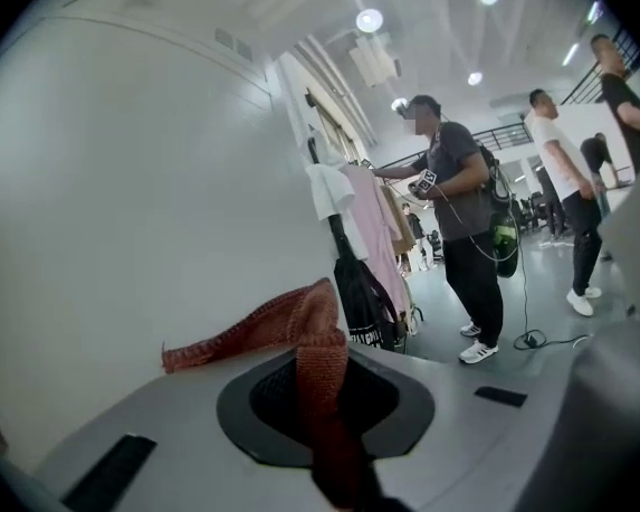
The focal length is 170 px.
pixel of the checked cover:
Not in frame.
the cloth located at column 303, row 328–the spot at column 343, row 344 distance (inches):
1
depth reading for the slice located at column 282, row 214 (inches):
Not found.
